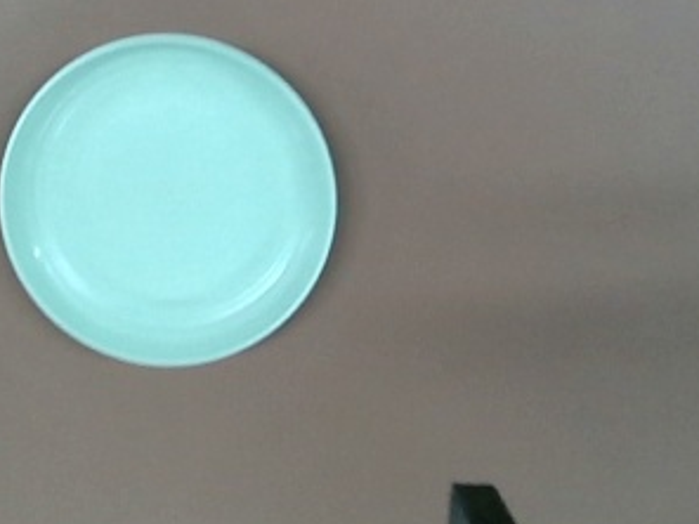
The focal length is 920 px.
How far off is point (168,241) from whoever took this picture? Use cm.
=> 55.6
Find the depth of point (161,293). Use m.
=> 0.565
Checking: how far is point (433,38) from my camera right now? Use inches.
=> 21.4
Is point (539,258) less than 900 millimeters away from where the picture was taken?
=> Yes.
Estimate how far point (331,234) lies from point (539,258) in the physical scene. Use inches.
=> 5.2
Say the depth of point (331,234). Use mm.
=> 560
